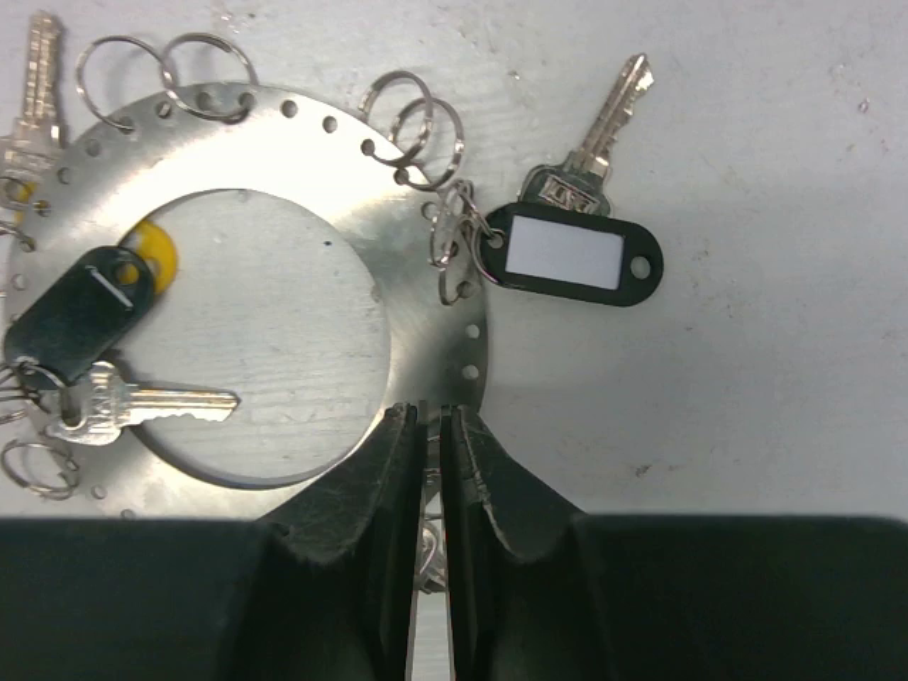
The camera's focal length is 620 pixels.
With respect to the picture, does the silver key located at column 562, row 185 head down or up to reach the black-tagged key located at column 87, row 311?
down
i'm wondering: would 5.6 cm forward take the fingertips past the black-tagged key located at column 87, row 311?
yes
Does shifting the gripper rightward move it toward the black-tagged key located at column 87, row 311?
no
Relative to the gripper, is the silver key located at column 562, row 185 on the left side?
no
